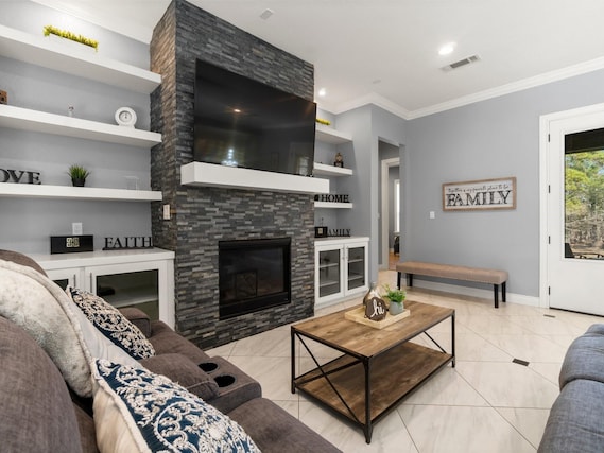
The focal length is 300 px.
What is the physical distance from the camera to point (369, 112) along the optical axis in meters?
4.53

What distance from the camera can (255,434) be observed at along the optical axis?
987 mm

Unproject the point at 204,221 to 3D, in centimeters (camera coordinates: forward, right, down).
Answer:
(272, -91, -5)

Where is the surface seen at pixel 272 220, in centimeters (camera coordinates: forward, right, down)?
(325, -33, -7)

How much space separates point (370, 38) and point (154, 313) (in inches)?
135

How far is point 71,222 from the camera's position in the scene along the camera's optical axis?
2.62 metres

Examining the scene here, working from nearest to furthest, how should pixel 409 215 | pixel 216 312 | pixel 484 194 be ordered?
1. pixel 216 312
2. pixel 484 194
3. pixel 409 215

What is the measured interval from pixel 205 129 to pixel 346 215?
2859 millimetres

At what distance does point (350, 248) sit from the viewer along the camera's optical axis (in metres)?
4.23

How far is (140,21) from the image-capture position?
2.81 m

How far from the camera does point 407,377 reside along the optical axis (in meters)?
2.07

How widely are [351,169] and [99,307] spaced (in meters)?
4.05

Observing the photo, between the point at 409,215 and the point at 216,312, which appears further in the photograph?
the point at 409,215

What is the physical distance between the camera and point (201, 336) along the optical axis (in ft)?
8.79

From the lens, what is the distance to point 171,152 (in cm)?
263

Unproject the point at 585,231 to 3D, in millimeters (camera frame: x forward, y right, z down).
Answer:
(3752, 3371, 63)

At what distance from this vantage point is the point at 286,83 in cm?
338

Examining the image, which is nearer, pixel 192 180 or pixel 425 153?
pixel 192 180

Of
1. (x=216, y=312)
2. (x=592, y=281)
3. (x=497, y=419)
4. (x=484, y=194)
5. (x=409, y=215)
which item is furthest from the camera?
(x=409, y=215)

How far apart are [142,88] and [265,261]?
2.15m

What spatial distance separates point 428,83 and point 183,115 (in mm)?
3289

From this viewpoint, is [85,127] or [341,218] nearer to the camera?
[85,127]

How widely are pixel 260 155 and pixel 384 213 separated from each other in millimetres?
5050
